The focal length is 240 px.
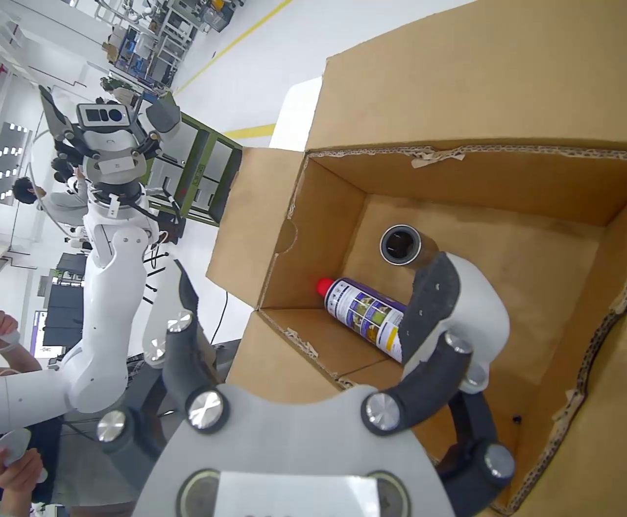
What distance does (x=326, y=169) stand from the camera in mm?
331

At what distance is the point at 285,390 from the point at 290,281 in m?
0.145

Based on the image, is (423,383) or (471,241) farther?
(471,241)

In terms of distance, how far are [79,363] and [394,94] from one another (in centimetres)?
58.4

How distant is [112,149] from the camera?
27.4 centimetres

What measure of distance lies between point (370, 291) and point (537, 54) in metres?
0.280

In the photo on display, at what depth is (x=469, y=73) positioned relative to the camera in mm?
166

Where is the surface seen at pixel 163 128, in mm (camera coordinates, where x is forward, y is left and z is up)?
(286, 180, 158)

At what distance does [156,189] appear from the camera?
1.628 metres

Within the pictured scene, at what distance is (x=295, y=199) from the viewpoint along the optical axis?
0.313 metres

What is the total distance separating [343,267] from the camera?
1.391 ft

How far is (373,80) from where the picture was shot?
23.2 centimetres

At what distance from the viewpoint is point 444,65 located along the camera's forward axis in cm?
18.0

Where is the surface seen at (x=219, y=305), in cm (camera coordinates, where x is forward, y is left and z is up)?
(188.5, 70.0, -42.7)

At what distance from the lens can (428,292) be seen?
0.087 m

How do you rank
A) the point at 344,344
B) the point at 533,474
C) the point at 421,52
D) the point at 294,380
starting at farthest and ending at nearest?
the point at 344,344
the point at 294,380
the point at 421,52
the point at 533,474

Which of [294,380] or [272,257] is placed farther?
[272,257]

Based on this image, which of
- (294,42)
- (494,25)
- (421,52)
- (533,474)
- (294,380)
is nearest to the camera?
(533,474)

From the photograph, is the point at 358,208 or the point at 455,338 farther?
the point at 358,208

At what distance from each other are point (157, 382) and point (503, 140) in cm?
23.6

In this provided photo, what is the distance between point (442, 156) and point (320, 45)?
1.988m

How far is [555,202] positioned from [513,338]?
0.150 m

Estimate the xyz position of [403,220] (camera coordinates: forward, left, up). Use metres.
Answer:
(0.357, -0.151, 0.051)
